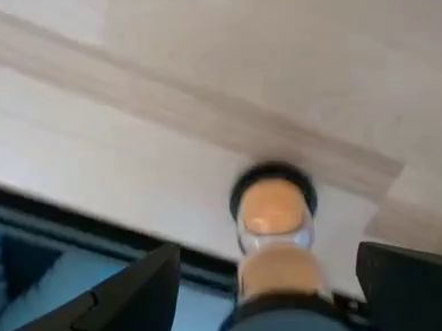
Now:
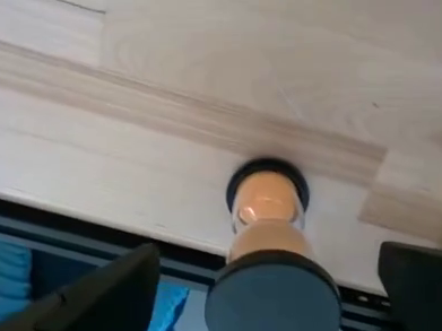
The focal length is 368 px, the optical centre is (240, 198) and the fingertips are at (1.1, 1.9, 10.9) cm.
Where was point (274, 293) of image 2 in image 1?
out of view
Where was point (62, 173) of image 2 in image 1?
[47, 159]
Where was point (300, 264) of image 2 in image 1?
[319, 309]
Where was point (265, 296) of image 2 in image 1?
out of view
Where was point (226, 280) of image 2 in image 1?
[244, 321]
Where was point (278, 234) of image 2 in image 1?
[293, 266]
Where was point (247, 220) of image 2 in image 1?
[254, 232]
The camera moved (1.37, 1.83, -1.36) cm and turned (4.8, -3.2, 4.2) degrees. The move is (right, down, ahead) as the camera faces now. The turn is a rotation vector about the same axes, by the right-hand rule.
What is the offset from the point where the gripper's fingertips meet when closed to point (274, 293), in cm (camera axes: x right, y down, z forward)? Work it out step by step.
Match in image 1: out of view, so can't triangulate
Depth by eye ≈ 11.9 cm
Right of the camera = (x − centre x) × depth / focal length = (274 − 240) × 11.9 / 368 = 1.1 cm
Down from the camera = (y − centre y) × depth / focal length = (293 − 198) × 11.9 / 368 = 3.1 cm
Offset = (right, down, depth) − fingertips = (1.1, 3.1, 11.9) − (1.1, 1.9, 10.9) = (0.0, 1.2, 1.0) cm
Between the fingers? maybe
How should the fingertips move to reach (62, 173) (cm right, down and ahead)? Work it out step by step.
Match in image 1: (47, 159)
Lens distortion: small
Without the rotation = (47, 159) rotated by (-4.8, 3.2, -4.2) degrees = (72, 204)
Parallax in y = 204 − 173 = 31 px
Pixels from centre = 204 − 198 = 6 px
Depth = (focal length × move down − pixels from centre × move ahead) / parallax = (368 × 1.83 − 6 × (-1.36)) / 31 = (673.44 − (-8.16)) / 31 = 681.6 / 31 = 22.0 cm
Right of the camera = (x − centre x) × depth / focal length = (62 − 240) × 22.0 / 368 = -10.6 cm
Down from the camera = (y − centre y) × depth / focal length = (173 − 198) × 22.0 / 368 = -1.5 cm
Offset = (right, down, depth) − fingertips = (-10.6, -1.5, 22.0) − (1.1, 1.9, 10.9) = (-11.7, -3.4, 11.1) cm
Between the fingers? no
